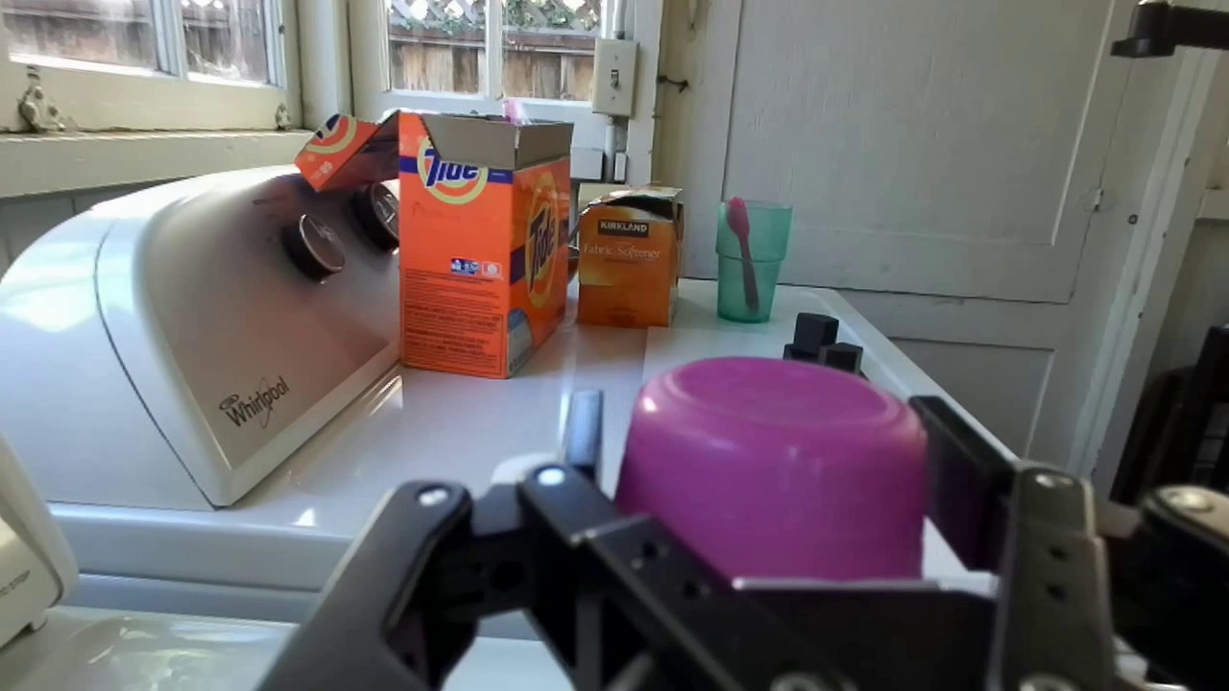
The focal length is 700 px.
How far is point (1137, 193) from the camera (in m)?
1.199
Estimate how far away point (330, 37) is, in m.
1.108
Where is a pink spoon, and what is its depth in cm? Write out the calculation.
Pixel: (735, 209)
Edges: (732, 198), (756, 311)
Span in pixels = √((756 - 732)² + (311 - 198)²) = 116 px
Actual span ≈ 13.9 cm
Depth = focal length · actual span / span in pixels = 700 · 13.9 / 116 = 83.9 cm
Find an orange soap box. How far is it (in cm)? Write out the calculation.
Pixel: (480, 169)
Edges: (426, 367), (434, 114)
Span in pixels = √((434 - 426)² + (367 - 114)²) = 253 px
Actual span ≈ 21.5 cm
Depth = focal length · actual span / span in pixels = 700 · 21.5 / 253 = 59.5 cm
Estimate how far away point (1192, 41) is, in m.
0.554
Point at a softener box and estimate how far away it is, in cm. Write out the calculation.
Pixel: (629, 219)
Edges: (630, 326), (631, 189)
Span in pixels = √((631 - 630)² + (326 - 189)²) = 137 px
Actual span ≈ 15.3 cm
Depth = focal length · actual span / span in pixels = 700 · 15.3 / 137 = 78.2 cm
